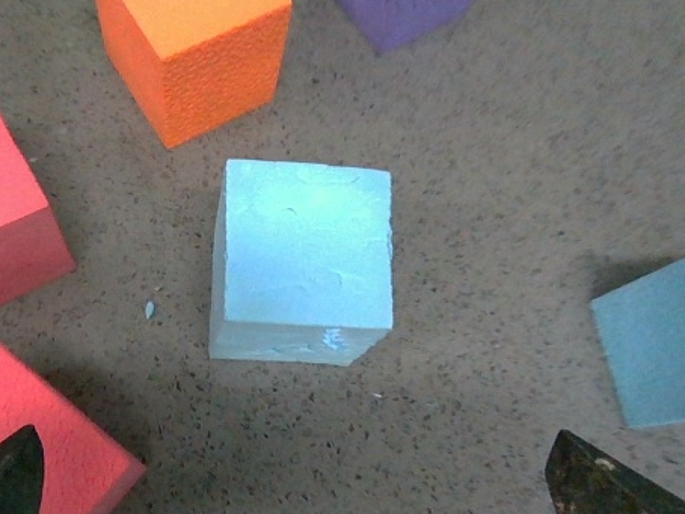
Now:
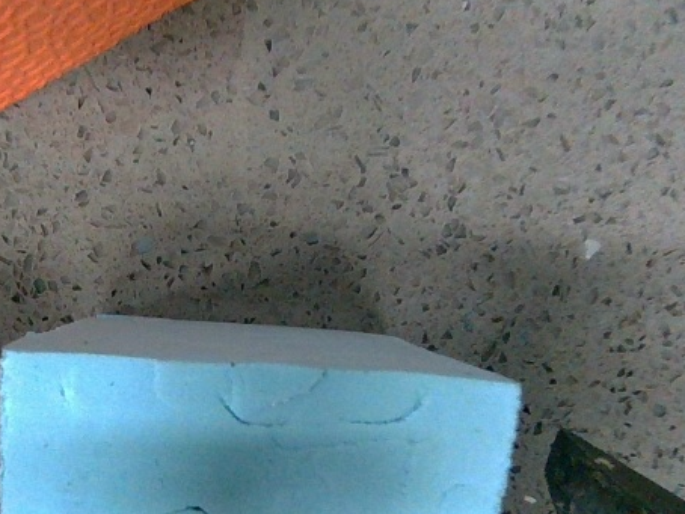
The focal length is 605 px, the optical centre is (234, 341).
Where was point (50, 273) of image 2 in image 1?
[187, 214]
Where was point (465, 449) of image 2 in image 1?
[375, 190]
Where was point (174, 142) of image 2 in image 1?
hidden
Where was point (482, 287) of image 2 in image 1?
hidden
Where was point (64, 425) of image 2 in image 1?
[246, 181]
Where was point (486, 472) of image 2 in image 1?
[383, 197]
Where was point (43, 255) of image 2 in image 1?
[183, 206]
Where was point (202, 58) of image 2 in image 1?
[253, 128]
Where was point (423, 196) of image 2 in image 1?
hidden
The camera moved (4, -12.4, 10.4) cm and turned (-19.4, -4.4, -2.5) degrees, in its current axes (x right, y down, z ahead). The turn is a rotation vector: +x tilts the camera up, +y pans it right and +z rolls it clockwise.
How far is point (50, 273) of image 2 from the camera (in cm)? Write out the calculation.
Same point in image 1: (187, 214)
Lens distortion: small
Corrected for the turn = (187, 214) rotated by (19.4, 4.4, 2.5) degrees = (242, -27)
Disparity in y = -27 - 273 = -300 px
Pixels from centre = -27 - 341 = -368 px
Depth = (focal length * move down - pixels from centre * move ahead) / disparity = (605 * (-12.4) - (-368) * 10.4) / (-300) = (-7502 - (-3827.2)) / (-300) = -3674.8 / (-300) = 12.2 cm
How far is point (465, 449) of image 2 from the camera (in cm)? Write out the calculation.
Same point in image 1: (375, 190)
Lens distortion: small
Corrected for the turn = (375, 190) rotated by (19.4, 4.4, 2.5) degrees = (466, -56)
Disparity in y = -56 - 449 = -505 px
Pixels from centre = -56 - 341 = -397 px
Depth = (focal length * move down - pixels from centre * move ahead) / disparity = (605 * (-12.4) - (-397) * 10.4) / (-505) = (-7502 - (-4128.8)) / (-505) = -3373.2 / (-505) = 6.7 cm
